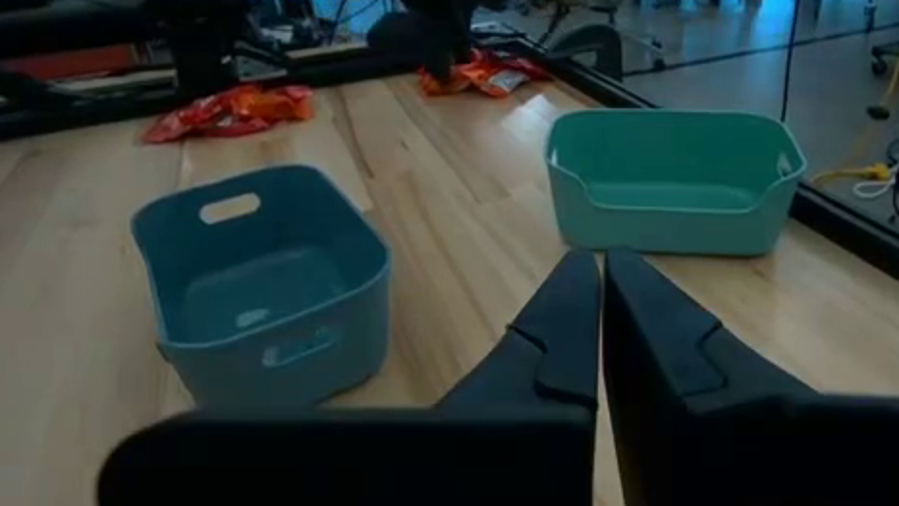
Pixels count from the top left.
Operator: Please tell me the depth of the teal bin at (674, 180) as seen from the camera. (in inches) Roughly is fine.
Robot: Approximately 18 in
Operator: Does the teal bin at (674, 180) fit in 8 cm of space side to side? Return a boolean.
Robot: False
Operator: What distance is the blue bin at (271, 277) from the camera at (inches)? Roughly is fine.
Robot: Approximately 15 in
